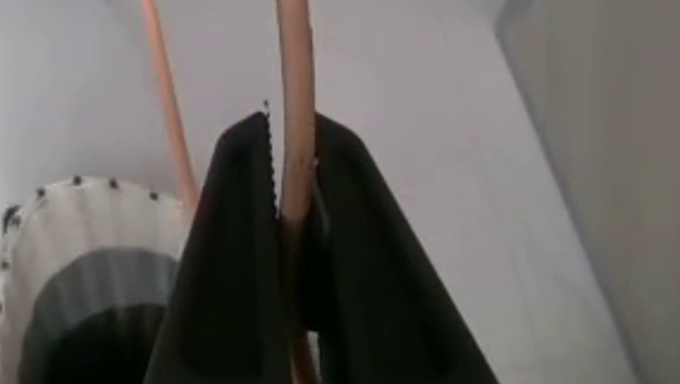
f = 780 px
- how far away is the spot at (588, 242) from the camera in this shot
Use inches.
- Close to 52.7 in.
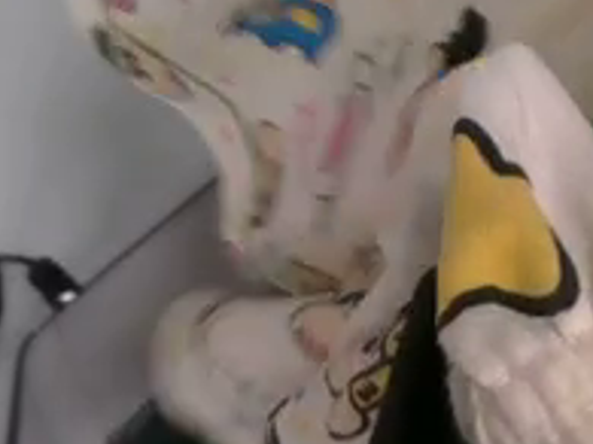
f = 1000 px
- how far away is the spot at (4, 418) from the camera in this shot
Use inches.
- Close to 36.8 in.
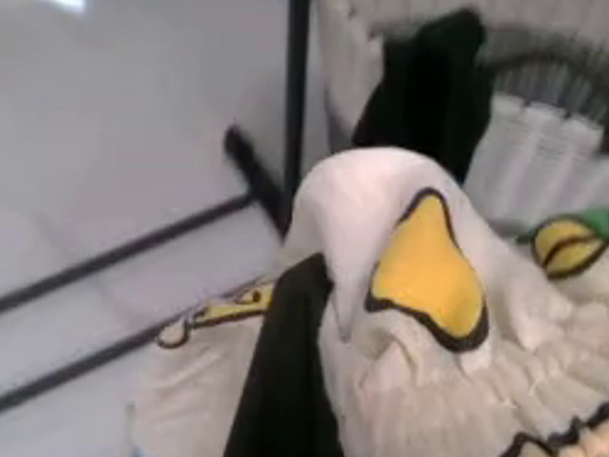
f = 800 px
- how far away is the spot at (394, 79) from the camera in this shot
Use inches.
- Close to 25.3 in.
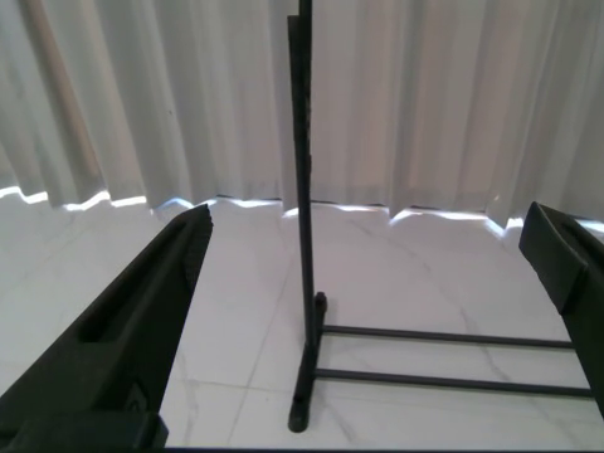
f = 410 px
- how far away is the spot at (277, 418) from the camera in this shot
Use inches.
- Close to 32.8 in.
